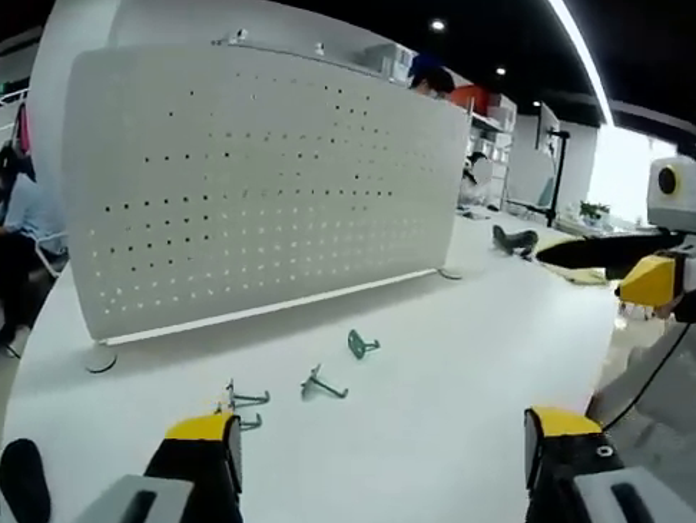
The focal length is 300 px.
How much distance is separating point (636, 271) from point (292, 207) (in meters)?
0.398

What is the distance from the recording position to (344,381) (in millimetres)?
323

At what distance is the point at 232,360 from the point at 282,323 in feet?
0.353

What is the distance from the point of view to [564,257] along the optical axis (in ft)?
0.675

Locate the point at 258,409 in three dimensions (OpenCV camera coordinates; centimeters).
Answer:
(-9.3, 14.6, 26.9)

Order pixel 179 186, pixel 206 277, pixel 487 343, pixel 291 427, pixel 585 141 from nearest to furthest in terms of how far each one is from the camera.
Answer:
pixel 291 427
pixel 179 186
pixel 206 277
pixel 487 343
pixel 585 141

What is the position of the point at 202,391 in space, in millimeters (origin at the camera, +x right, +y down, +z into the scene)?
(-160, 136, 278)

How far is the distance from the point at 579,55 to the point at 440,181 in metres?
3.197

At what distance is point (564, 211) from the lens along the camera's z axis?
2.924m

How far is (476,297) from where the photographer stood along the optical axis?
570 mm

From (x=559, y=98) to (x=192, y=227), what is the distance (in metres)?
6.066

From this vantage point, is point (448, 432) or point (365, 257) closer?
point (448, 432)

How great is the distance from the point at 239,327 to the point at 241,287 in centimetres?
5.6

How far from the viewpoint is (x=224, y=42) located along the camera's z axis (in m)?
1.556

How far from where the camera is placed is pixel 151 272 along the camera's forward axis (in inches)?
12.80

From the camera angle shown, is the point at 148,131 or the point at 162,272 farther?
the point at 162,272

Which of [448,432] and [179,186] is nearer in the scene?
[448,432]

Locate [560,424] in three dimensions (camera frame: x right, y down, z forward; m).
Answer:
(0.072, 0.057, 0.074)

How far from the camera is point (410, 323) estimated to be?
45.8 cm

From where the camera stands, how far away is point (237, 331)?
393 millimetres

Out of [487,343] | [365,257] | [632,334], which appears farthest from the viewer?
[632,334]

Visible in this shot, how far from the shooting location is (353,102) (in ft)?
1.346

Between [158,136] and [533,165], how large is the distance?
5725 mm
